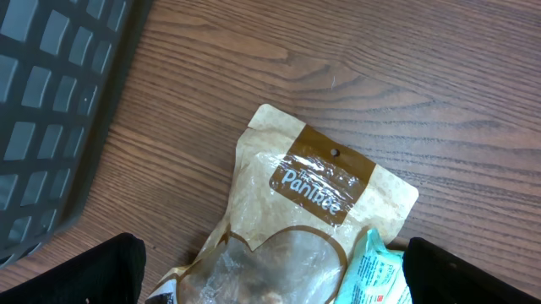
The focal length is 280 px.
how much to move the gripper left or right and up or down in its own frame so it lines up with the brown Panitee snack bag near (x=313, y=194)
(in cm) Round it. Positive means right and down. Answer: (3, 6)
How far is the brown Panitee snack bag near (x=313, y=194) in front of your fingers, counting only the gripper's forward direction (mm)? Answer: 116
